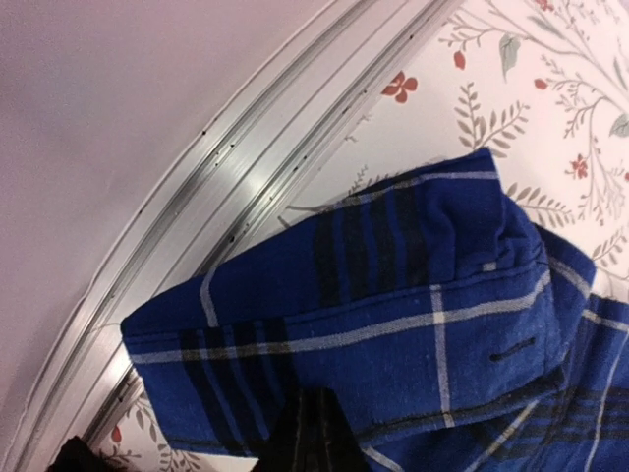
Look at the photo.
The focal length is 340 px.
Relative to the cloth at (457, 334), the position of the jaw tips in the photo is lower.
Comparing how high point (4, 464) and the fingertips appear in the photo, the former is lower.
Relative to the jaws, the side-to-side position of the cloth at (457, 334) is 4.2 centimeters to the right.
